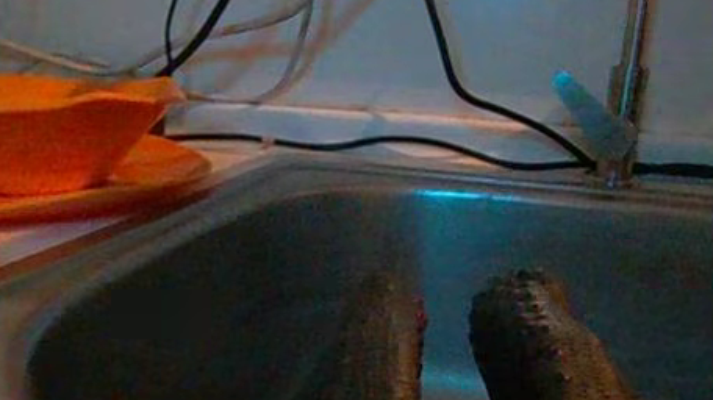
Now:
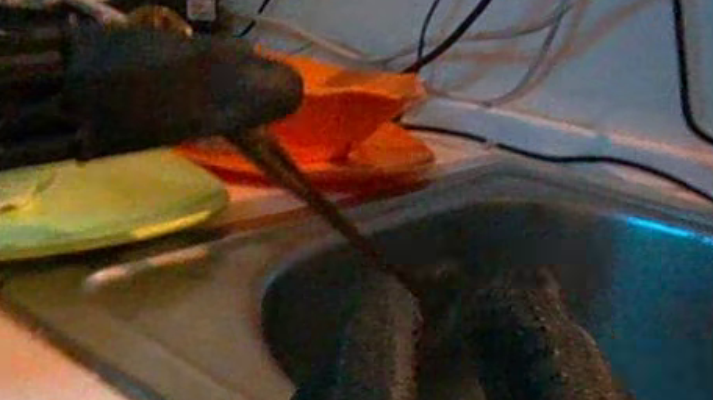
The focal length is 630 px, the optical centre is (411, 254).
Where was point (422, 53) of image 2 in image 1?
[172, 56]
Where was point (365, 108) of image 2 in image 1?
[114, 119]
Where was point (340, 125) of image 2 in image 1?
[88, 144]
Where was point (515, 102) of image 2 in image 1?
[283, 96]
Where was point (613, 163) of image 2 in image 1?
[393, 141]
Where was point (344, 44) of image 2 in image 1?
[78, 57]
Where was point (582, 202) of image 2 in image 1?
[373, 183]
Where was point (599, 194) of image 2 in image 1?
[387, 173]
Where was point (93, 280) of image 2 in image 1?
out of view
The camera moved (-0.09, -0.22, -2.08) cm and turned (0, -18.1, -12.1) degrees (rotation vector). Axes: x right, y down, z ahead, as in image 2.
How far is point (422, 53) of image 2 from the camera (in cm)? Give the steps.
Match in image 1: (172, 56)
Lens distortion: small
Without the rotation = (172, 56) rotated by (0, 18.1, 12.1) degrees = (423, 44)
Parallax in y = 44 - 53 = -9 px, too small to triangulate
Estimated depth ≈ 59.2 cm
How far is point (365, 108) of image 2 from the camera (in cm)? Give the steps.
Match in image 1: (114, 119)
Lens distortion: small
Without the rotation = (114, 119) rotated by (0, 18.1, 12.1) degrees = (362, 96)
Parallax in y = 96 - 108 = -12 px
Pixels from centre = 96 - 254 = -158 px
Depth = (focal length · move down - pixels from centre · move ahead) / parallax = (630 · (-0.22) - (-158) · (-2.08)) / (-12) = (-138.6 - 328.64) / (-12) = -467.24 / (-12) = 38.9 cm
